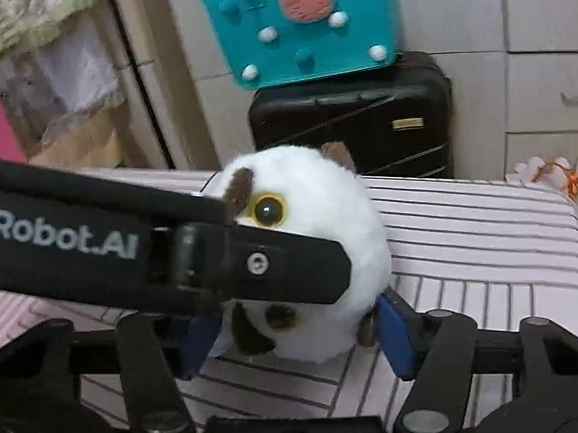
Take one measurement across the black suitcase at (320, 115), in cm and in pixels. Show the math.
True size ≈ 34.5 cm
Edges: (249, 115), (450, 115)
Apparent size = 450 − 249 = 201 px
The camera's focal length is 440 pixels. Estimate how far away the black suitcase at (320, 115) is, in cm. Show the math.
Depth = focal length × true size / apparent size = 440 × 34.5 / 201 = 75.5 cm
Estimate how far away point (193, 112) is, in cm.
128.4
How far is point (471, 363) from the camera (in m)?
0.073
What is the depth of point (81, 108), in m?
1.132
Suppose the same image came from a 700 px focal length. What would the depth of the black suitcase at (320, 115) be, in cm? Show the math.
Depth = focal length × true size / apparent size = 700 × 34.5 / 201 = 120.1 cm
